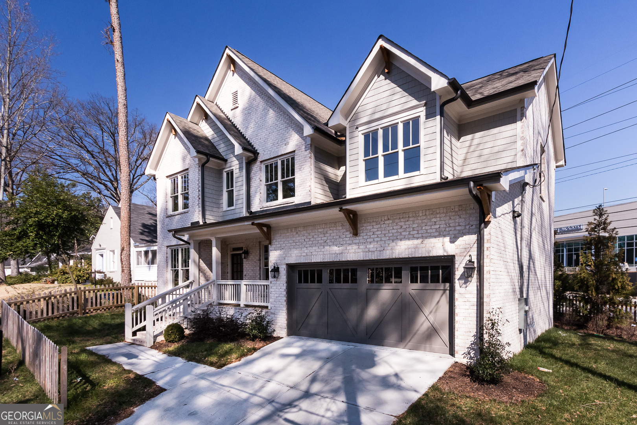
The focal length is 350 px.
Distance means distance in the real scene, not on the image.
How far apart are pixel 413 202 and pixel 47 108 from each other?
33.6 metres

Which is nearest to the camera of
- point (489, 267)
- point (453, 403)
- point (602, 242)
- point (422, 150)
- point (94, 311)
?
point (453, 403)

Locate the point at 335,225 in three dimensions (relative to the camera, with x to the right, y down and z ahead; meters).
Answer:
(0.50, 0.38, 10.32)

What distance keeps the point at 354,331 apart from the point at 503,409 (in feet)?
14.4

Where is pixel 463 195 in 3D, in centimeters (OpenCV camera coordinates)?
(318, -38, 779)

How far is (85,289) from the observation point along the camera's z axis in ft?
50.2

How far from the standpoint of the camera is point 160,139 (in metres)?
16.5

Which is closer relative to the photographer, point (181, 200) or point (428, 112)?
point (428, 112)

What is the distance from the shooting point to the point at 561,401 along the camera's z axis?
615 cm

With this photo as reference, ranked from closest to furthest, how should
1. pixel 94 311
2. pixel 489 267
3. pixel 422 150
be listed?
pixel 489 267, pixel 422 150, pixel 94 311

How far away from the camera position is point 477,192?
7.18m

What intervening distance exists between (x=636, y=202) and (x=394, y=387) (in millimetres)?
37841

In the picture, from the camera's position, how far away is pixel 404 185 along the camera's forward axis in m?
9.61

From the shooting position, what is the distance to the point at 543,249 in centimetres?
1293

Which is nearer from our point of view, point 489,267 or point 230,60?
point 489,267

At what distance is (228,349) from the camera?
993 centimetres

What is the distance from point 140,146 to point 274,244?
3229 cm

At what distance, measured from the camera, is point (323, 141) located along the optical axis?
41.1 ft

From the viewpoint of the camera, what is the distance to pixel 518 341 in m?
9.09

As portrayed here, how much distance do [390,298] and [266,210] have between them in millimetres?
6287

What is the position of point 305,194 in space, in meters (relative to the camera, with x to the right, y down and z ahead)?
(-0.44, -0.62, 12.30)

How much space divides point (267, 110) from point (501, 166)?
890 cm

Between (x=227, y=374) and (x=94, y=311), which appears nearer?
(x=227, y=374)
